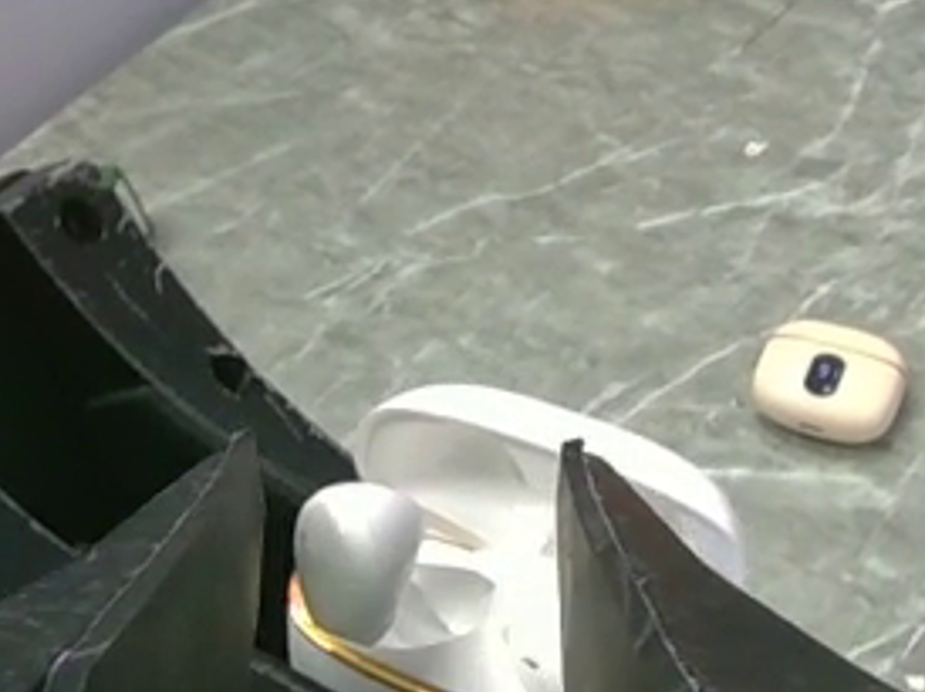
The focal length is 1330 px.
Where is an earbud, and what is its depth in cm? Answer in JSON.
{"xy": [362, 531], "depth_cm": 16.0}
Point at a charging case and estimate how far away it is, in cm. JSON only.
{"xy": [467, 663], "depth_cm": 16.0}
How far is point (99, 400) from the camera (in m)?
0.196
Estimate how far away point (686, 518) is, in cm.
16.1
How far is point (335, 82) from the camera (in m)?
0.687
